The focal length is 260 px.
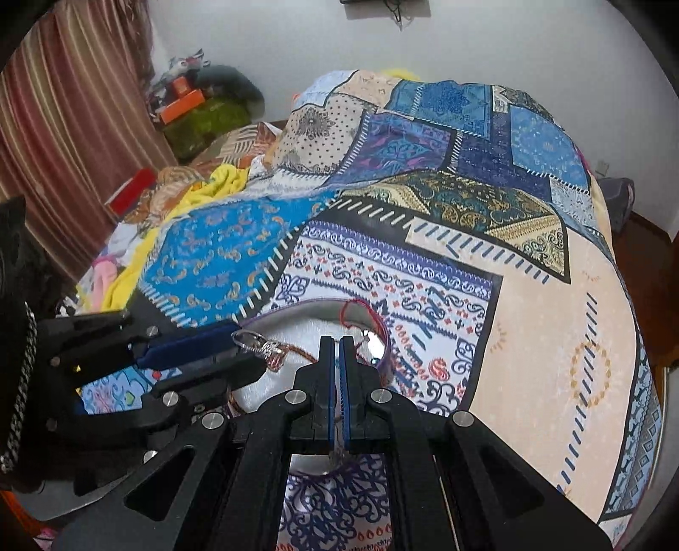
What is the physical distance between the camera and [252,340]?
0.409ft

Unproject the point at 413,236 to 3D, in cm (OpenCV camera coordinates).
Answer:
(6.7, -3.6, 20.4)

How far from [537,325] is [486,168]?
37.1 cm

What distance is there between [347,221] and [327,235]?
21 mm

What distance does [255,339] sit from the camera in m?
0.125

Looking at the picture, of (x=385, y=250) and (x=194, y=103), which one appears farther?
(x=194, y=103)

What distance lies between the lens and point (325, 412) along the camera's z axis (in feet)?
0.242

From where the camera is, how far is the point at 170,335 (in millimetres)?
109

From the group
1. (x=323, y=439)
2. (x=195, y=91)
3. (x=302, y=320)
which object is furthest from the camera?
(x=195, y=91)

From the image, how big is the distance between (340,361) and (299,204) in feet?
0.701

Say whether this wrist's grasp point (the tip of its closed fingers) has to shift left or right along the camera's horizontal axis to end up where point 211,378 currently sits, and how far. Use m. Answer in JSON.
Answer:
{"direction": "left", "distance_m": 0.051}

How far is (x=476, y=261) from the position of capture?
0.184 meters

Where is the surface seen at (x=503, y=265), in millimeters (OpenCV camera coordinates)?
(138, -12, 176)

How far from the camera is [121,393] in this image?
0.167 m

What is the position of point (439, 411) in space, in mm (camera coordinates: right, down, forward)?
(63, 76, 130)

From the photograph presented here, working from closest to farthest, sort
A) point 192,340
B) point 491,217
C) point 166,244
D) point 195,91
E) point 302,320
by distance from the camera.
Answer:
point 192,340 → point 302,320 → point 491,217 → point 166,244 → point 195,91

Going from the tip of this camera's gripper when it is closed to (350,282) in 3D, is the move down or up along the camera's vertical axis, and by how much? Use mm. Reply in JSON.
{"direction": "up", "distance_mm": 35}

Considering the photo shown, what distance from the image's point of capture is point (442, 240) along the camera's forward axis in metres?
0.198

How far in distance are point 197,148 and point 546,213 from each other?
1708 mm

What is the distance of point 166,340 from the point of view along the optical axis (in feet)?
0.346

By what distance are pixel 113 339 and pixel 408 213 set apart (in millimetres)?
229

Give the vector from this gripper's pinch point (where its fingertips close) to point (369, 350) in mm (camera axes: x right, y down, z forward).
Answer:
(20, 1, 9)

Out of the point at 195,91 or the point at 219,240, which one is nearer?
the point at 219,240

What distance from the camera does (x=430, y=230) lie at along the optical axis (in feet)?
0.667

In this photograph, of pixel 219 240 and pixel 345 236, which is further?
pixel 219 240

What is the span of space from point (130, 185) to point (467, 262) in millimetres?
1334

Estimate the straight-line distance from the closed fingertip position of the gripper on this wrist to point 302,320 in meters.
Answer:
0.036
